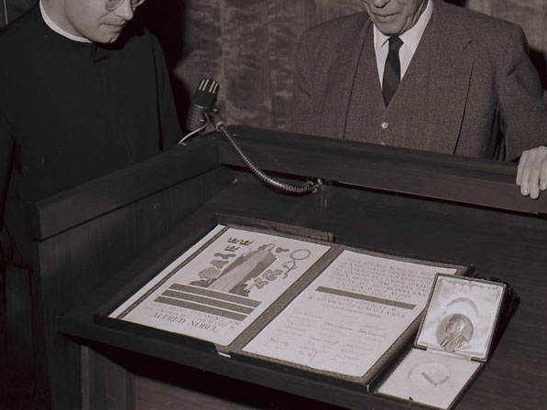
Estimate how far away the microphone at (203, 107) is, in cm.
271.1
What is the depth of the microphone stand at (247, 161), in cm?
262.7
